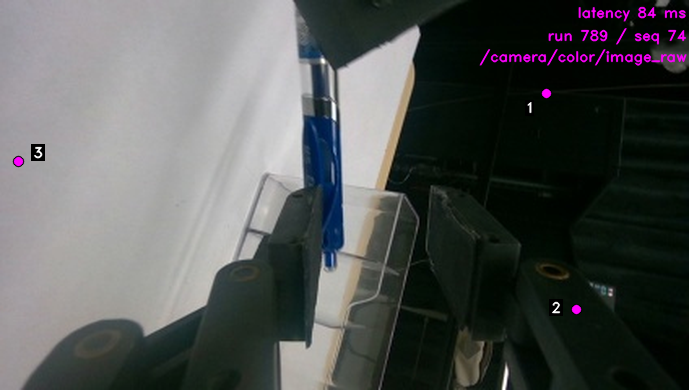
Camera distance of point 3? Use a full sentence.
From the viewpoint of this photo, point 3 is 0.12 meters away.
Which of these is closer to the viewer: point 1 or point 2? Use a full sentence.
Of the two, point 1 and point 2, the one nearest the camera is point 2.
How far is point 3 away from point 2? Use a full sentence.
A string stretched from point 3 to point 2 would measure 0.17 meters.
